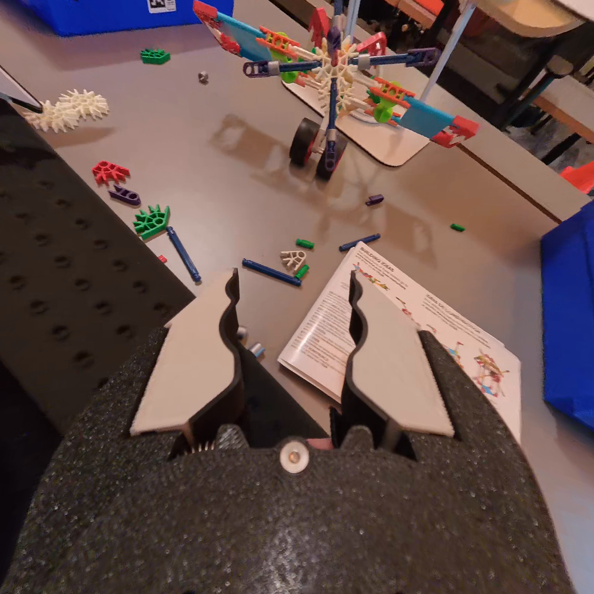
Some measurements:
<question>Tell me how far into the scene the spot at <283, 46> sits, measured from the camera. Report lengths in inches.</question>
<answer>I'd say 8.4 in.</answer>
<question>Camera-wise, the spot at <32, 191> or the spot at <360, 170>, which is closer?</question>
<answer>The spot at <32, 191> is nearer.</answer>
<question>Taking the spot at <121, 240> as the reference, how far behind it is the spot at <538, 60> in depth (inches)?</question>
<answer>Looks like 28.7 in.</answer>
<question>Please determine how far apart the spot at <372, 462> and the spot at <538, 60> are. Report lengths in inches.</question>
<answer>Looks like 59.5 in.</answer>
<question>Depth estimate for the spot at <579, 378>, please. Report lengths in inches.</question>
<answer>That's 8.6 in.</answer>
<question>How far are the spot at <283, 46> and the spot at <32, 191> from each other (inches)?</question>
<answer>Roughly 9.0 in in a straight line.</answer>
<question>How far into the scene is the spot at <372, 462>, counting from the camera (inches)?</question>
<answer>I'd say 2.0 in.</answer>
